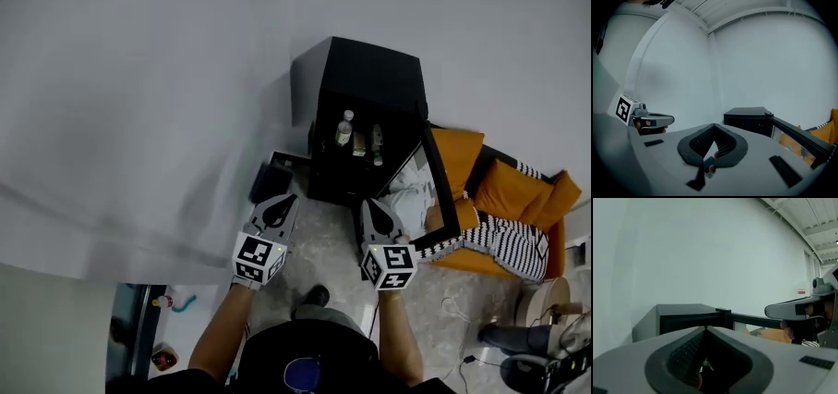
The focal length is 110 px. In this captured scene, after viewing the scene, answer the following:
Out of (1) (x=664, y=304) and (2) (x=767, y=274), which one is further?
(2) (x=767, y=274)

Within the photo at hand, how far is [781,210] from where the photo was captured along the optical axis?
58.96 inches

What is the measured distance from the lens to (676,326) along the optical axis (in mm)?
487

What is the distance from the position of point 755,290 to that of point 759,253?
0.515 meters

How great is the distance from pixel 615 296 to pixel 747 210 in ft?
6.002

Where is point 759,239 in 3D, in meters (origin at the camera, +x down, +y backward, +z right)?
(-0.788, -1.347, 0.654)

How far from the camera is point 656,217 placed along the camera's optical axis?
2.056ft

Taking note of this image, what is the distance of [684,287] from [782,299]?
173.9 centimetres

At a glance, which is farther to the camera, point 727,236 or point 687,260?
point 727,236

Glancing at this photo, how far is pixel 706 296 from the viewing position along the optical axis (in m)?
0.951

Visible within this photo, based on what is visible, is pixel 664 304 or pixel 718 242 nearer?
pixel 664 304

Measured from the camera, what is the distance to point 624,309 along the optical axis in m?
0.556

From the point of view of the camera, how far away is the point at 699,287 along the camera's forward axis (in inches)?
35.50

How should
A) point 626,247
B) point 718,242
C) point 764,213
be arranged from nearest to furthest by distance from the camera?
point 626,247
point 718,242
point 764,213

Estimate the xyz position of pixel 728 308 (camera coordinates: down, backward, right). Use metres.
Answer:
(0.126, -1.098, 0.132)

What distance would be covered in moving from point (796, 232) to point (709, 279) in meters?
3.231

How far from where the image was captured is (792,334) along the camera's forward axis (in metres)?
0.196

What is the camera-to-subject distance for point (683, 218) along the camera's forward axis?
2.477 ft

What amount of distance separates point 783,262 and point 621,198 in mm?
2362

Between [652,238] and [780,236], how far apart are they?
87.58 inches

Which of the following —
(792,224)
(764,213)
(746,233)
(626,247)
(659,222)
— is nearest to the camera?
(626,247)

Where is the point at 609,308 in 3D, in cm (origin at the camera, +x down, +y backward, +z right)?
(11.3, -49.5, -66.6)

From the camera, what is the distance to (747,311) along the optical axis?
4.145 feet
